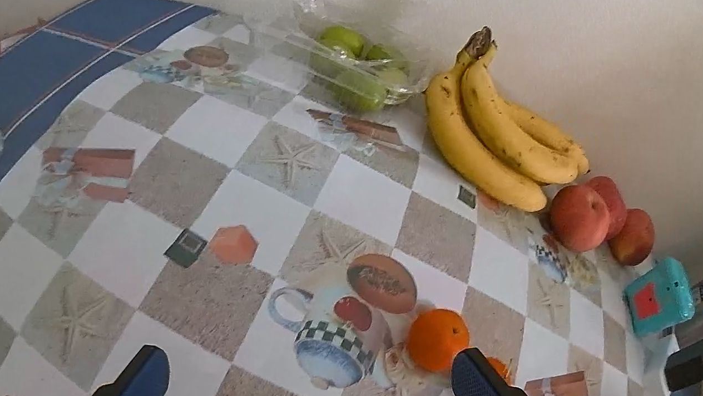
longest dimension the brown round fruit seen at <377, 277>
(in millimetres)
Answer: 54 millimetres
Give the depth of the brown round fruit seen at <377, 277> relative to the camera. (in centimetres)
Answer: 23.4 centimetres
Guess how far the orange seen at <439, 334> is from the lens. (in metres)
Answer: 0.190 metres
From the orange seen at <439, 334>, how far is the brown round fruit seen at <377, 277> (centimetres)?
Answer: 6.2 centimetres
